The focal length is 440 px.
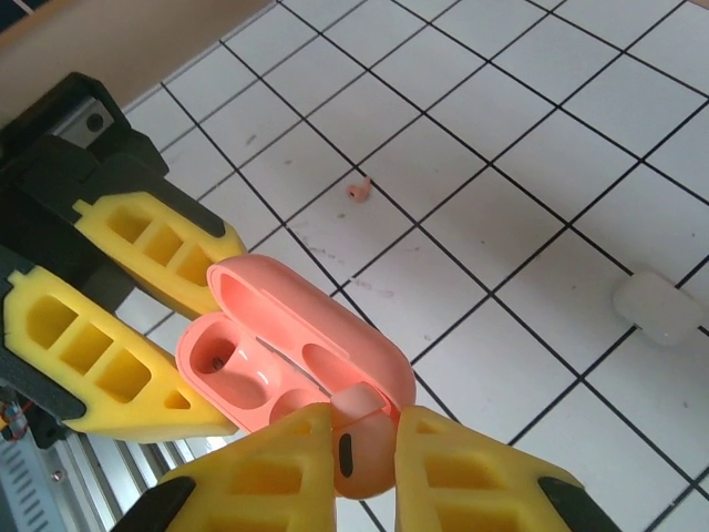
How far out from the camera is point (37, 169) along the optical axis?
0.119m

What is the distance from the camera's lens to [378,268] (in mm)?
427

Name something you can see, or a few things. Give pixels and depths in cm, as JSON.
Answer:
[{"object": "white case", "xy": [659, 308], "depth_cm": 34.8}]

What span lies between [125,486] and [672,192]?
1.861 feet

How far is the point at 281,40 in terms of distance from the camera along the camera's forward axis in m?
0.580

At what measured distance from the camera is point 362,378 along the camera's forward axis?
9.5cm

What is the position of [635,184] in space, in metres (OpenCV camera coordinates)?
(0.266, -0.081, 0.410)

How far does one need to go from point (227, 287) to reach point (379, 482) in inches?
2.27

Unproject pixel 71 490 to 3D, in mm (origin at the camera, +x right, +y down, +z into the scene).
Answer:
(-260, 202, 398)

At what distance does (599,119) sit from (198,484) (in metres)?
0.505

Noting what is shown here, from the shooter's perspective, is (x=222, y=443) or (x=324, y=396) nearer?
(x=324, y=396)

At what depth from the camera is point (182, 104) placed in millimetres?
569

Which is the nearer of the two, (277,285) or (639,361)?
(277,285)

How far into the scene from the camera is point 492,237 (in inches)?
16.41

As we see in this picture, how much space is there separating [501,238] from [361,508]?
266 millimetres

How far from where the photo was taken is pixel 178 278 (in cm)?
12.0

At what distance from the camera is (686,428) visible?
0.328 meters
